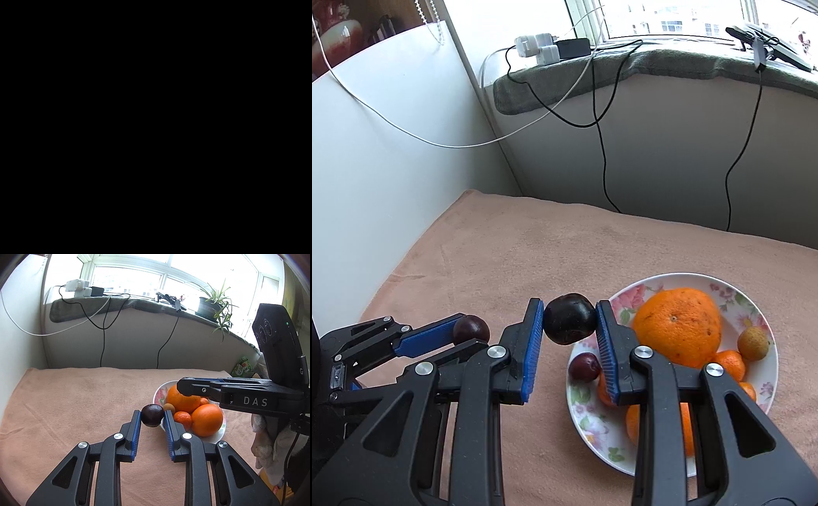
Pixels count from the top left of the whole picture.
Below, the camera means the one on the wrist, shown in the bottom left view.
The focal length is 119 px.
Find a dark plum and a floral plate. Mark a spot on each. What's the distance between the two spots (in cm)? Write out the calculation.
Dark plum: pixel (152, 415), depth ≈ 11.3 cm
Floral plate: pixel (160, 392), depth ≈ 26.1 cm
Gap in the image plane ≈ 2.0 cm
Depth gap = 26.1 − 11.3 = 14.8 cm
Total distance = √(gap in the image plane² + depth gap²) = √(2.0² + 14.8²) = 14.9 cm
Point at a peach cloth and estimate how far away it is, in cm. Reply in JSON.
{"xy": [77, 405], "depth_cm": 21.3}
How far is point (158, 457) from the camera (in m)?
0.175
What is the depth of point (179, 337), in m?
0.483
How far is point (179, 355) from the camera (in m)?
0.546
